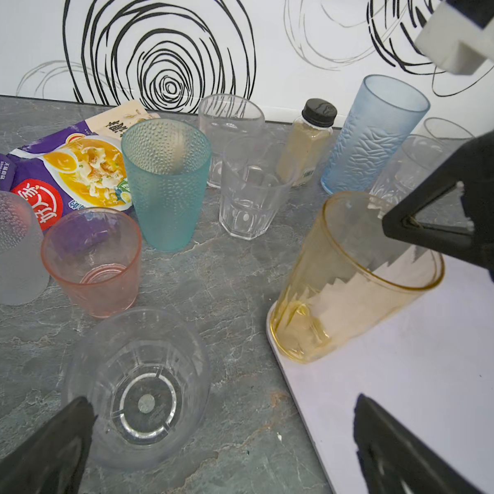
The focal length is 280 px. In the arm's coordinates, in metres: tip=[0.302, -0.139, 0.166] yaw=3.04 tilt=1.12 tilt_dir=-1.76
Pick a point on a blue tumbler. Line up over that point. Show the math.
Blue tumbler: at (389, 108)
Going straight down, the gripper lands at: (186, 447)
Gap right in the image ≈ 0.201 m
Gap up in the image ≈ 0.291 m
Image right, in the arm's axes = (cos(yaw), sin(yaw)) = (cos(3.04), sin(3.04)) = (-0.995, 0.101)
Image up, in the arm's axes = (-sin(yaw), cos(yaw)) = (-0.101, -0.995)
Move = gap right × image right + gap up × image up = 0.201 × (-0.995, 0.101) + 0.291 × (-0.101, -0.995) = (-0.229, -0.269) m
Target = tip + move = (0.302, -0.139) + (-0.229, -0.269) = (0.073, -0.408) m
Length of the move = √((-0.229)² + (-0.269)²) = 0.353 m
Lined up to begin with (within 0.02 m)? 0.353 ≥ 0.02, so no
